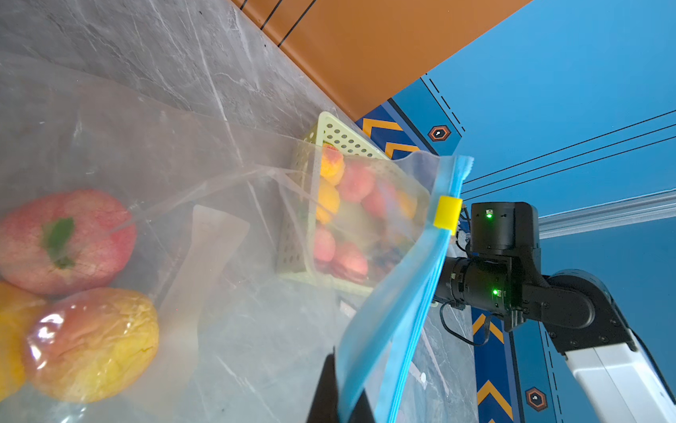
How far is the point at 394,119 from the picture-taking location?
1.866 feet

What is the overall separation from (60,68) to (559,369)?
994 mm

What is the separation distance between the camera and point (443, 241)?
0.114 meters

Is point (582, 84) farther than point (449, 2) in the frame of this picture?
Yes

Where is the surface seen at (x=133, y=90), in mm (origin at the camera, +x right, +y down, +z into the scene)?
(-211, -117, 282)

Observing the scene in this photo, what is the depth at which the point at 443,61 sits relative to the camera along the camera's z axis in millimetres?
454

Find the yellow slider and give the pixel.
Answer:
(447, 214)

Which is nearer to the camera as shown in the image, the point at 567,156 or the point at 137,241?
the point at 137,241

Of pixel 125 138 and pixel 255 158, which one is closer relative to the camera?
pixel 125 138

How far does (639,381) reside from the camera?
0.736 feet

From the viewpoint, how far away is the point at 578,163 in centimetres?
58.5

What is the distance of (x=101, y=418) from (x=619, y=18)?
0.720 metres

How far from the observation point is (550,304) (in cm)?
25.6

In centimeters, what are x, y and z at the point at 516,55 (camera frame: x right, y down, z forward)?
(28.8, -23.5, 42.8)

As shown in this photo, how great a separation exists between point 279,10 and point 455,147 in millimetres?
431

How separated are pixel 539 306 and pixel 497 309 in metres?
0.046

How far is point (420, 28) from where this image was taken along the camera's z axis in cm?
41.8

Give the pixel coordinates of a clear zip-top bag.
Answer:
[225, 155]

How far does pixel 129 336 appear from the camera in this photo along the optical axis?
0.202m
